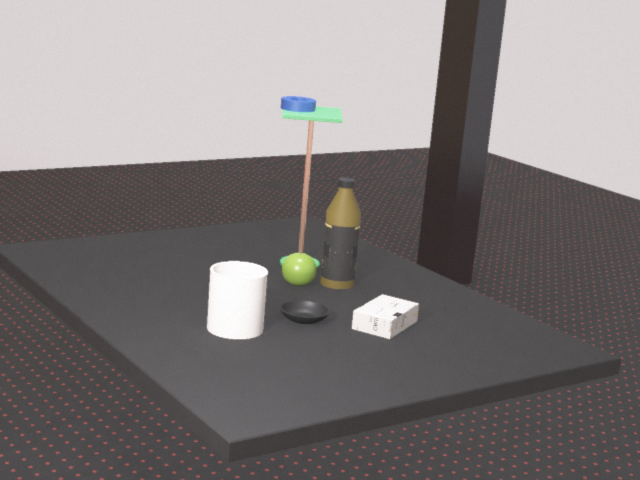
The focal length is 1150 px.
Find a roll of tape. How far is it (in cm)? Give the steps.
Pixel: (298, 104)
Opposite edges: (281, 104), (315, 104)
Span in the image = 315 - 281 = 34 px
Real span ≈ 6.2 cm
Depth = focal length × real span / span in the image = 1150 × 6.2 / 34 = 209.7 cm
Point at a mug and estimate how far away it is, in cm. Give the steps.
Pixel: (237, 300)
Opposite edges: (209, 298), (264, 302)
Span in the image = √((264 - 209)² + (302 - 298)²) = 55 px
Real span ≈ 8.6 cm
Depth = focal length × real span / span in the image = 1150 × 8.6 / 55 = 179.8 cm
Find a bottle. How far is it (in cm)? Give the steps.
Pixel: (341, 238)
Opposite edges: (336, 288), (346, 178)
Span in the image = √((346 - 336)² + (288 - 178)²) = 110 px
Real span ≈ 20.3 cm
Depth = focal length × real span / span in the image = 1150 × 20.3 / 110 = 212.2 cm
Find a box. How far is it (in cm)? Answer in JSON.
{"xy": [385, 316], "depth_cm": 186.3}
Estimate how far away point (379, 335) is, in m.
1.865
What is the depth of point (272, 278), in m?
2.111
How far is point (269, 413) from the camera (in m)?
1.546
